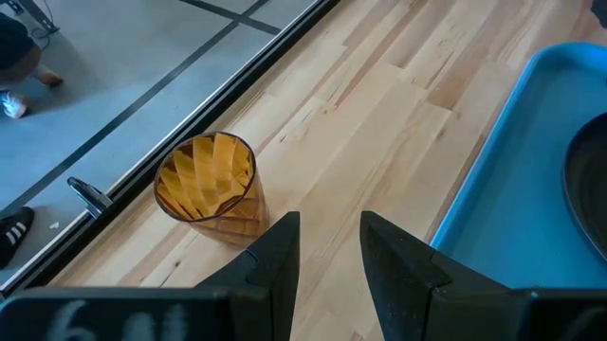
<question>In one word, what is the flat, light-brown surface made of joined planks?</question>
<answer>Table</answer>
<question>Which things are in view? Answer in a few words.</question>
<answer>Gripper, wooden table, amber container, blue tray, dark round object, shoes, floor</answer>
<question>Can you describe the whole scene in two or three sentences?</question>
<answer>A black two-fingered gripper is held over a light wooden tabletop. A round container with folded orange-yellow material inside stands near the table's edge, and a blue tray holding a dark rounded object is on the right. Beyond the table is a grey floor with dark lines, where part of a person's feet can be seen.</answer>
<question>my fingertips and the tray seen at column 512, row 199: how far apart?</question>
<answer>It's 12.2in.</answer>
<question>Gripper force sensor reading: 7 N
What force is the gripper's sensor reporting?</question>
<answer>The gripper's force sensor reports 7 N.</answer>
